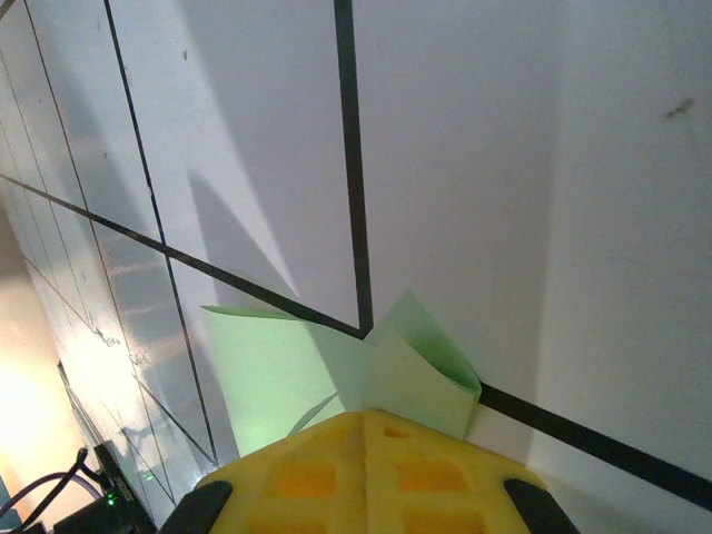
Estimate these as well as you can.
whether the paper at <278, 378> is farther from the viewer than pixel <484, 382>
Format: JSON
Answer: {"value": true}
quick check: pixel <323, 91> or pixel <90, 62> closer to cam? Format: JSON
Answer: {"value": "pixel <323, 91>"}
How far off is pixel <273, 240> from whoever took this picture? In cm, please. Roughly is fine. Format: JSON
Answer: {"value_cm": 10}
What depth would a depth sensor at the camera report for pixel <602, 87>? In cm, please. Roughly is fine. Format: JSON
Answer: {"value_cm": 4}
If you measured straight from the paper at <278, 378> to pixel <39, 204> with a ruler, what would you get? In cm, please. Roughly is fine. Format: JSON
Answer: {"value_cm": 31}
